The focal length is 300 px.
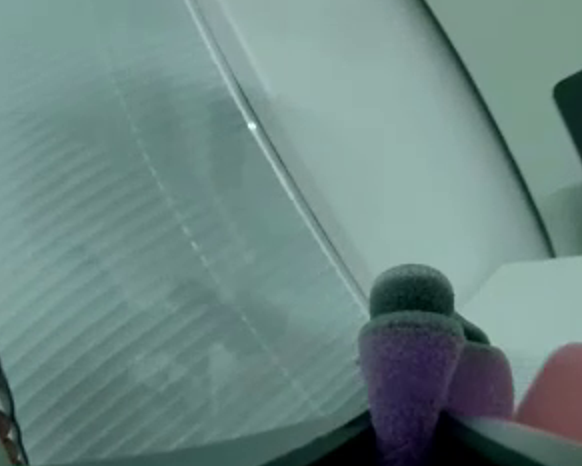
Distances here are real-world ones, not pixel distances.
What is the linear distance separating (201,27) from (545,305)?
0.688 m

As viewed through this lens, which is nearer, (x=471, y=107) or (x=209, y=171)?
(x=209, y=171)

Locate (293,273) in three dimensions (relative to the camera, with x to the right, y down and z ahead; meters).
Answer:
(0.002, 0.059, 0.458)

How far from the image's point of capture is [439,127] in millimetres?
547

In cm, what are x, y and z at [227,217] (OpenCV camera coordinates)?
(-9.1, -2.3, 45.4)

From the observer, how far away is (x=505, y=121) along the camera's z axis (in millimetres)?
498

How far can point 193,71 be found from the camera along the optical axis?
480mm

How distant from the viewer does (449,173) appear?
528 millimetres

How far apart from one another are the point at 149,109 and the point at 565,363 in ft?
2.026

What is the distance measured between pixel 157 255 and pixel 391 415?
0.405 meters

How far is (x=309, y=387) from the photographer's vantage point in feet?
1.399

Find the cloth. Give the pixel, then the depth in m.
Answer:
(407, 363), 0.081 m

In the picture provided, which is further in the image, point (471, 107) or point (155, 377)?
point (471, 107)

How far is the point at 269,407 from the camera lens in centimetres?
41.2

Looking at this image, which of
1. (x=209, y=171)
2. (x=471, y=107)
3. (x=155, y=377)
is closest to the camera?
(x=155, y=377)

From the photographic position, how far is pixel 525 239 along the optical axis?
550 millimetres

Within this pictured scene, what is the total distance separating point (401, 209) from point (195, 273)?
1.082 feet

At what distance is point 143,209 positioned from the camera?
43.1 centimetres
